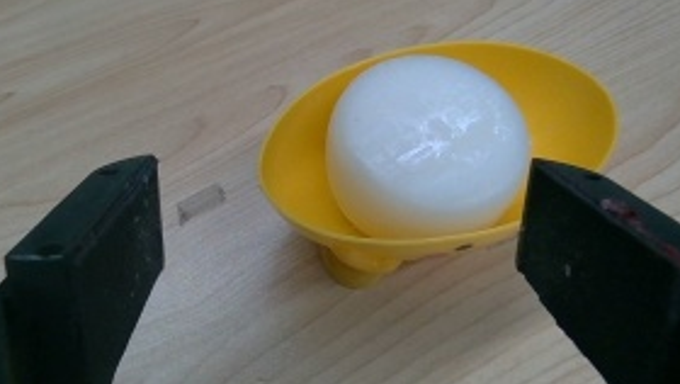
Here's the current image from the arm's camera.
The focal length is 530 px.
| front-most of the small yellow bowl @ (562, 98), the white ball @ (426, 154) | white ball |
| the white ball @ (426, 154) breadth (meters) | 0.06 |
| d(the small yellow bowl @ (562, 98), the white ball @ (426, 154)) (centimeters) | 7 |
